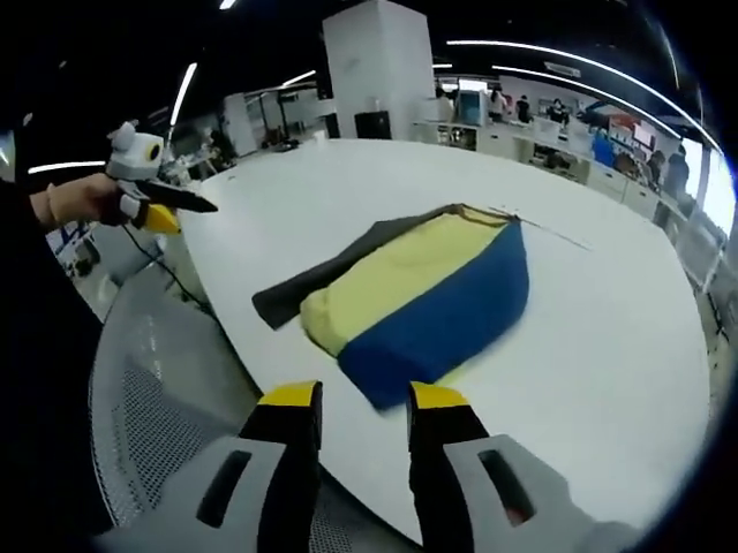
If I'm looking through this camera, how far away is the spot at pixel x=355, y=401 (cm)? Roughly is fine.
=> Somewhere near 22 centimeters.
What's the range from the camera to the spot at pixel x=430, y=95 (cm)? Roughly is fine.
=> Roughly 258 centimeters from the viewpoint.
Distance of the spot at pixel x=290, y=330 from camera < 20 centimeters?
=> No.
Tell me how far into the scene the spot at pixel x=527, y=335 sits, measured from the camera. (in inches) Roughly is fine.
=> 10 inches from the camera.
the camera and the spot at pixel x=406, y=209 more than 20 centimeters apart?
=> Yes.
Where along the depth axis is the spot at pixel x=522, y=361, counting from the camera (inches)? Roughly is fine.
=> Maybe 9 inches.
